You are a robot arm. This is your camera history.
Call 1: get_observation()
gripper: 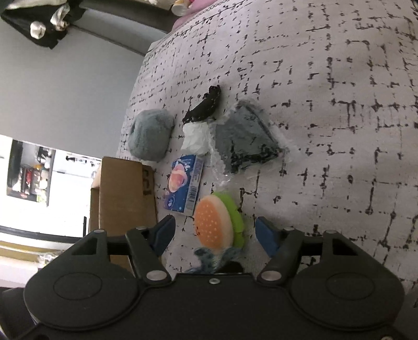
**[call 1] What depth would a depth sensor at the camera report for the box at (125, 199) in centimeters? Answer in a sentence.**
Its depth is about 28.6 cm.

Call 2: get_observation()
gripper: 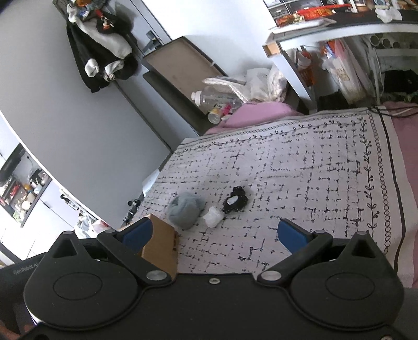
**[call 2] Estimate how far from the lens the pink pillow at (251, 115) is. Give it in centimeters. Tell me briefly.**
66.3 cm or so.

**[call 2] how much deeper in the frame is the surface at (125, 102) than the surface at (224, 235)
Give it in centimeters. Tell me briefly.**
113.4 cm more distance.

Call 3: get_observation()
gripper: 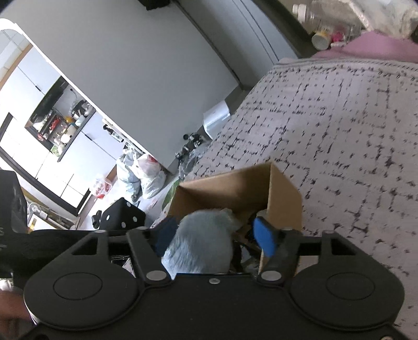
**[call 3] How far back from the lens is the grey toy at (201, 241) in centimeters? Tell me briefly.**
Maybe 19.1 cm.

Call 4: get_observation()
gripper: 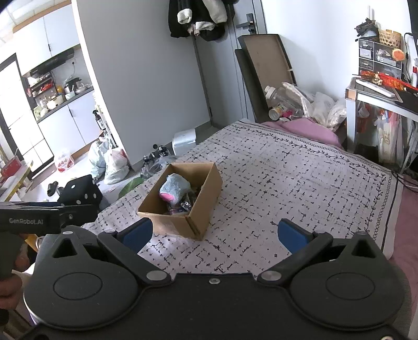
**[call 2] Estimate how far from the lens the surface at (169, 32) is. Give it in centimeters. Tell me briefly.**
Looks like 91.7 cm.

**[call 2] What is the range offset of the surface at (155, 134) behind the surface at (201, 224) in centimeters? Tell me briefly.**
130.8 cm more distance.

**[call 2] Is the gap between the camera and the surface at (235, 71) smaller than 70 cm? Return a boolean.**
false

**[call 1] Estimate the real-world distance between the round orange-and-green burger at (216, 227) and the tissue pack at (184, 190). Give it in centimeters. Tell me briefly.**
Best guess: 7.6 cm.

